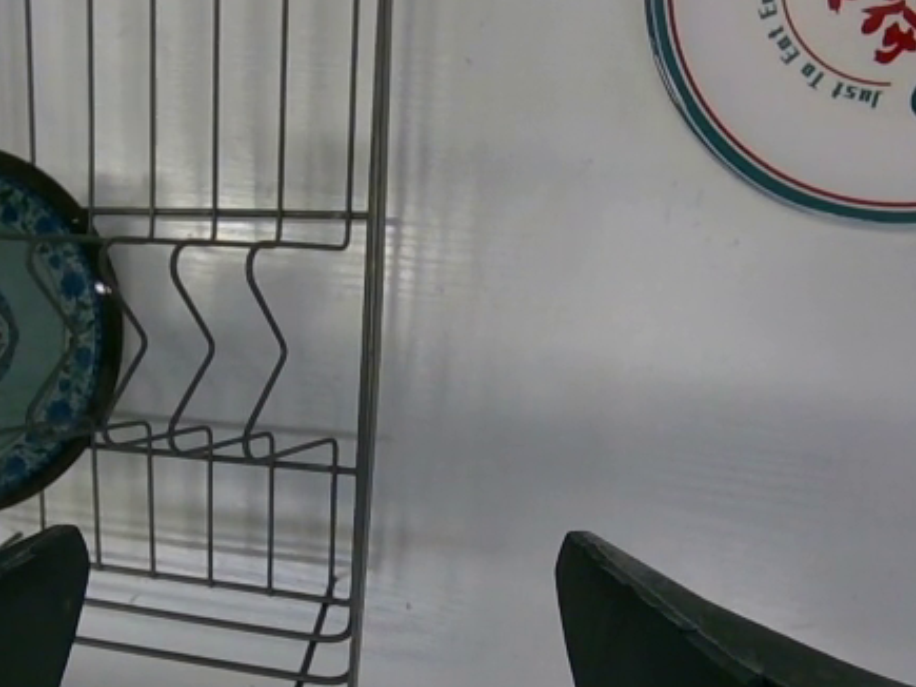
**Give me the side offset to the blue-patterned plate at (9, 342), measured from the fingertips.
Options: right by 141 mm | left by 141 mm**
left by 141 mm

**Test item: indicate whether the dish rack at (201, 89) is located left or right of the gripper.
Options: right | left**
left

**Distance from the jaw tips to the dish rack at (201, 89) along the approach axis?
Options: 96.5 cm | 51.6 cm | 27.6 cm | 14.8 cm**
27.6 cm

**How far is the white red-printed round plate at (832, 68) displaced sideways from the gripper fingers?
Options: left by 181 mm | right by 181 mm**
right by 181 mm

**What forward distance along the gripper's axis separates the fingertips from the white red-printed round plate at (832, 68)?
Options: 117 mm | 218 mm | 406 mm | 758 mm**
218 mm

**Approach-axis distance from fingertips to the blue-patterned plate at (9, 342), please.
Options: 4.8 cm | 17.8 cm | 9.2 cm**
17.8 cm

